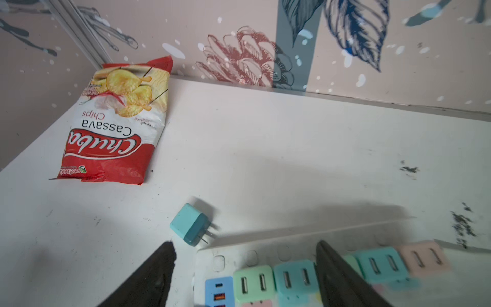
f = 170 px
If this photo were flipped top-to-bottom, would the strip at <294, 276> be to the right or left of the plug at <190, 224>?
right
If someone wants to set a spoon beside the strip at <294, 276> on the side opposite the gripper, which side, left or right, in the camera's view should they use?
right
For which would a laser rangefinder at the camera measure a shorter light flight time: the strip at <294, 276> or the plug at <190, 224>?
the strip
